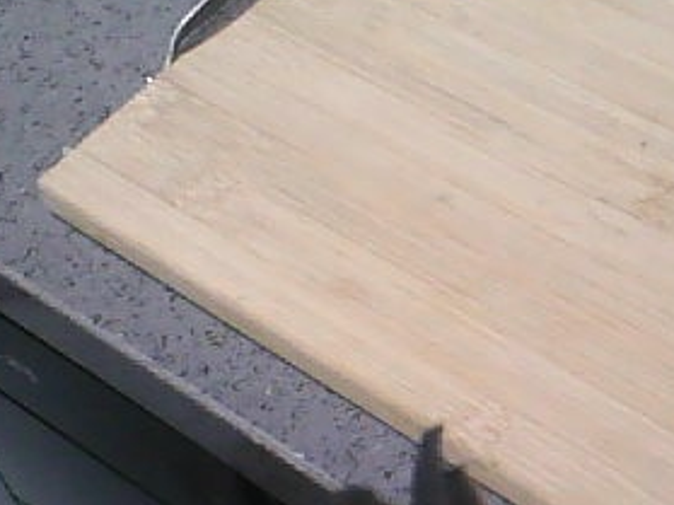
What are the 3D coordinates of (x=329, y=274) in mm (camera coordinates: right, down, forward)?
(-2, 7, 403)

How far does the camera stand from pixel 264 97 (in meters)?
0.45

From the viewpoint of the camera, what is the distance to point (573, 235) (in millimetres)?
407

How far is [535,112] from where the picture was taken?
0.44 m

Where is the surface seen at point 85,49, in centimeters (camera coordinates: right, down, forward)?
(-10.3, -8.4, 49.5)

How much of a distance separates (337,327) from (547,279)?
7.3cm

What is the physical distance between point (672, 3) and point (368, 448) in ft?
0.74

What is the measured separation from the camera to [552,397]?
0.37 meters

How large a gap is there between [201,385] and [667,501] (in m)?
0.15

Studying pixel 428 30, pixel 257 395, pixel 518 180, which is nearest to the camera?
pixel 257 395

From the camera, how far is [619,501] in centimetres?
35.0

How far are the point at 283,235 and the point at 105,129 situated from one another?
8.5 cm

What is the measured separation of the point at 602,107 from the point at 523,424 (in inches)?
5.45

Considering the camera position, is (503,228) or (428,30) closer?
(503,228)

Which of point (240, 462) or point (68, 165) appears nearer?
point (240, 462)

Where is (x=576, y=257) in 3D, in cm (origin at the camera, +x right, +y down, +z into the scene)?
(8.1, 0.2, 40.2)

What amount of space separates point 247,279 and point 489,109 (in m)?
0.12

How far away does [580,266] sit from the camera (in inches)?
15.71

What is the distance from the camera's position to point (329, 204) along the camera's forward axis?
0.42 m

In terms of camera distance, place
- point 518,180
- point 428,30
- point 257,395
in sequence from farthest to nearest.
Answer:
point 428,30, point 518,180, point 257,395

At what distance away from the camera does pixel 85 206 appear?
42.5 centimetres

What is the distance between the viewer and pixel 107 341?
1.345 feet
